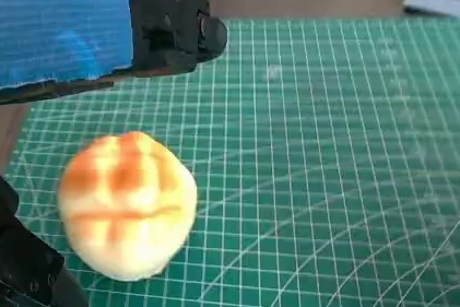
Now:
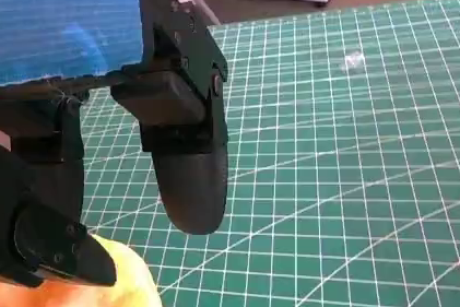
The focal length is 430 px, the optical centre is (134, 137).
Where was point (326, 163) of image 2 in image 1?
[247, 159]
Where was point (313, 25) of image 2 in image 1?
[242, 31]
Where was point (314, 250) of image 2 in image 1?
[236, 230]
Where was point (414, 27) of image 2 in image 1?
[321, 46]
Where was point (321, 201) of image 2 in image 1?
[243, 191]
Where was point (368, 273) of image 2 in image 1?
[273, 247]
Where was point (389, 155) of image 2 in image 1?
[293, 156]
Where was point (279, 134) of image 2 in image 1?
[212, 132]
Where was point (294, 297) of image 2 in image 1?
[221, 265]
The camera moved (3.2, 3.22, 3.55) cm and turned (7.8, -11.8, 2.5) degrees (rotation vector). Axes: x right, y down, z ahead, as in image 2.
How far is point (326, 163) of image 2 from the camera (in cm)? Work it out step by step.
In image 1: (247, 159)
Lens distortion: small
With the camera's turn undone = (247, 159) rotated by (-7.8, 11.8, -2.5) degrees = (354, 215)
Parallax in y = 215 - 163 = 52 px
Pixels from centre = 215 - 137 = 78 px
Depth = (focal length * move down - pixels from centre * move ahead) / parallax = (430 * 3.22 - 78 * 3.55) / 52 = (1384.6 - 276.9) / 52 = 1107.7 / 52 = 21.3 cm
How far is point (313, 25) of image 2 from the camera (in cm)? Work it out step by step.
In image 1: (242, 31)
Lens distortion: small
With the camera's turn undone = (242, 31) rotated by (-7.8, 11.8, -2.5) degrees = (335, 79)
Parallax in y = 79 - 25 = 54 px
Pixels from centre = 79 - 137 = -58 px
Depth = (focal length * move down - pixels from centre * move ahead) / parallax = (430 * 3.22 - (-58) * 3.55) / 54 = (1384.6 - (-205.9)) / 54 = 1590.5 / 54 = 29.5 cm
